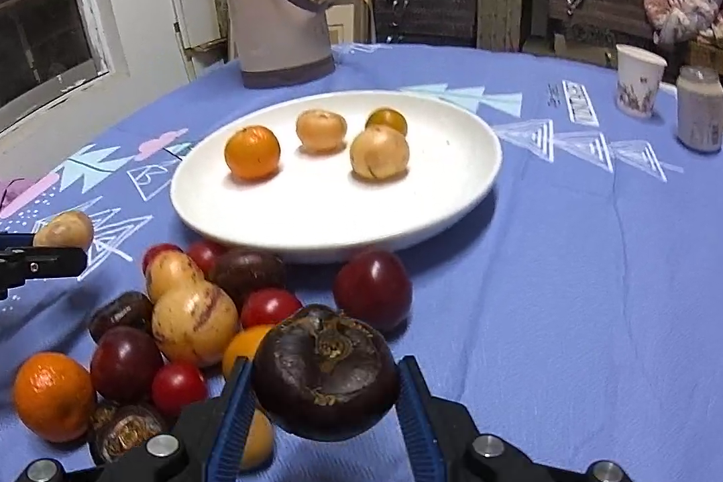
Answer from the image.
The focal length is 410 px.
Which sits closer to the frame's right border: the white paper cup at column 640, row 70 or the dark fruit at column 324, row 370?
The white paper cup
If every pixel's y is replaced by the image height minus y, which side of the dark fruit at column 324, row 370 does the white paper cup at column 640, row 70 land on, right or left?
Right
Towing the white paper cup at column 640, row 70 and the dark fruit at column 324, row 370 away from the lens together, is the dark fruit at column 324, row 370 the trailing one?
Yes
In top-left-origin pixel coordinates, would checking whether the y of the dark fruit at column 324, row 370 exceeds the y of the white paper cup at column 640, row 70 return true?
Yes
